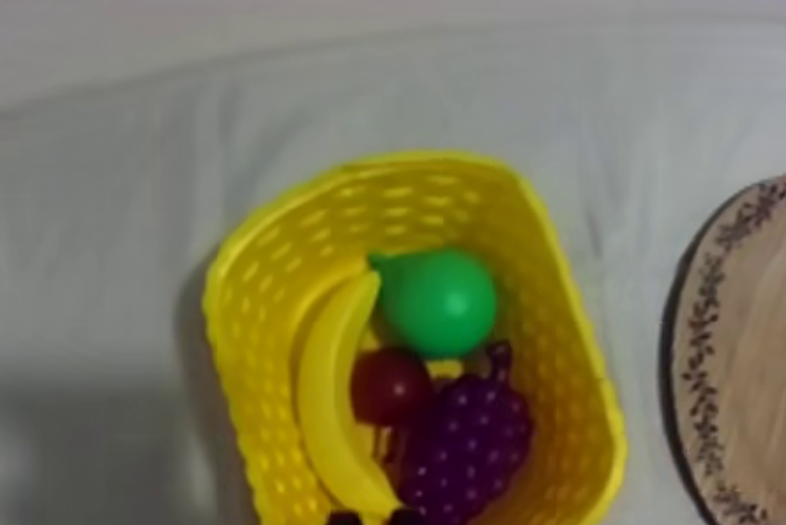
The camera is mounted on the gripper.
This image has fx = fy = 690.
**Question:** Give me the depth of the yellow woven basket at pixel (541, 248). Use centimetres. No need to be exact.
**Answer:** 35 centimetres

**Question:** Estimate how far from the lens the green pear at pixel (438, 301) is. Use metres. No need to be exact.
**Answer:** 0.40 metres

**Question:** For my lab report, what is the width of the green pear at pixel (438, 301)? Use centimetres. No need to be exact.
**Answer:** 7 centimetres

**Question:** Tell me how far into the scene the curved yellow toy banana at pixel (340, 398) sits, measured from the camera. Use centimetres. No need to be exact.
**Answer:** 41 centimetres

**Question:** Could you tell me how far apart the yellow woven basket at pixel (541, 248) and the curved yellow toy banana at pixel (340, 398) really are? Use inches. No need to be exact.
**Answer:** 6 inches

